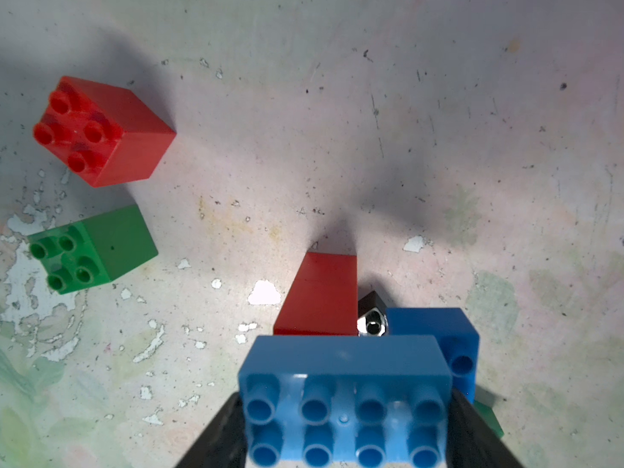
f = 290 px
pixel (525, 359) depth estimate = 18.1 cm.
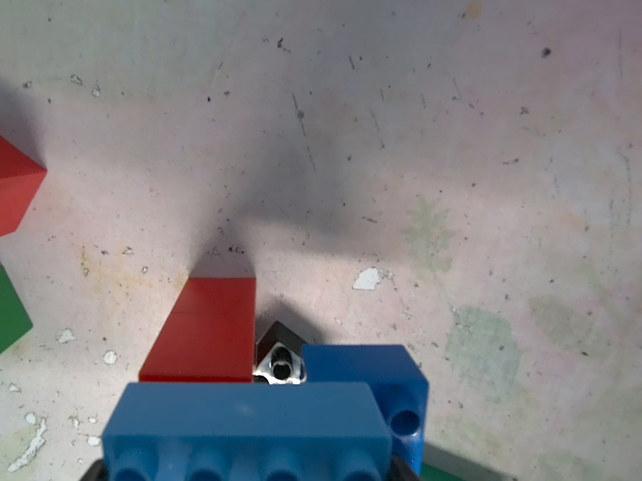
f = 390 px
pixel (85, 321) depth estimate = 17.2 cm.
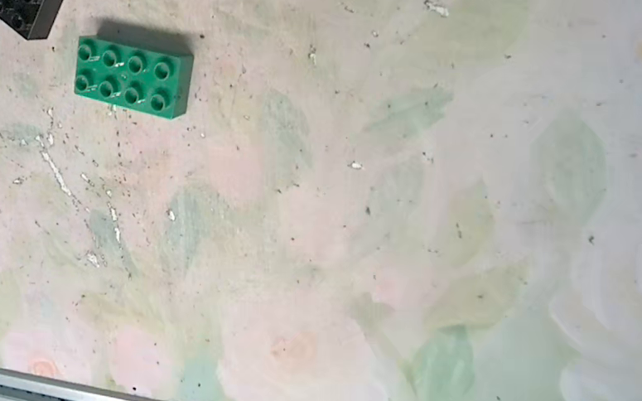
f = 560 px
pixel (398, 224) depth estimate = 30.7 cm.
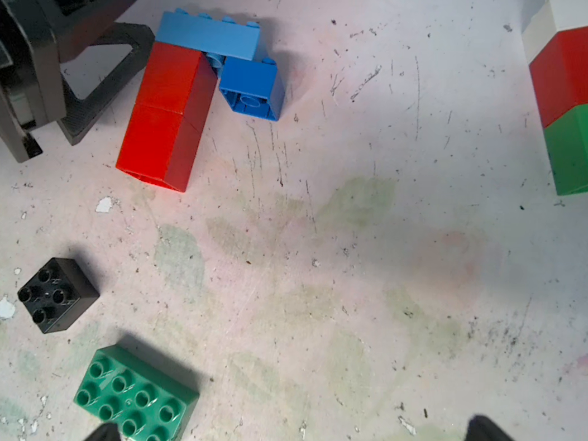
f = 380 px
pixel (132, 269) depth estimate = 24.6 cm.
